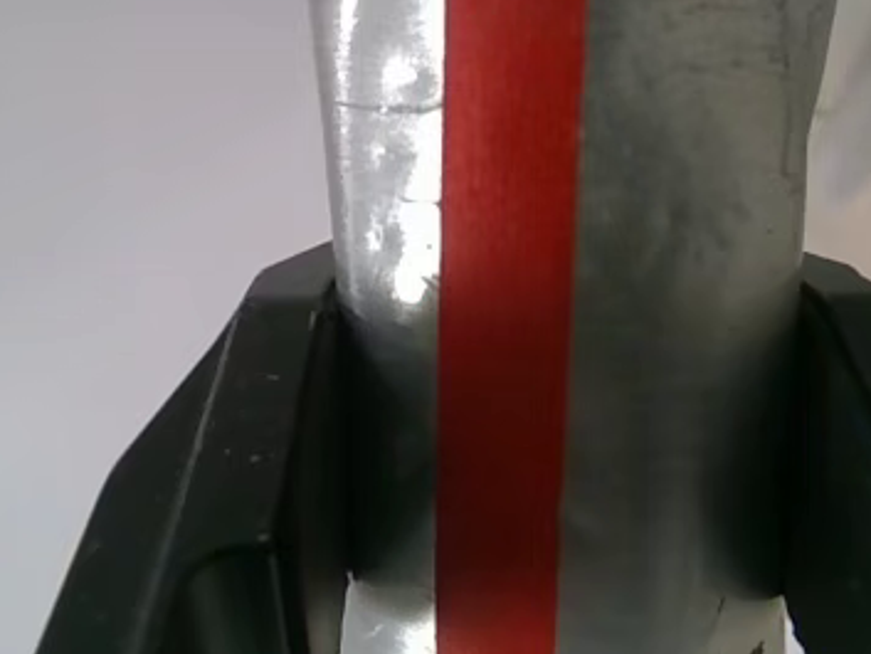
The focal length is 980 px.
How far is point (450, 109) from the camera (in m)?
0.065
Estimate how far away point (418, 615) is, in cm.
8.0
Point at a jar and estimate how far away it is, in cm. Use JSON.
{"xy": [571, 262], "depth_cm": 6.6}
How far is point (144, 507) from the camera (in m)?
0.062
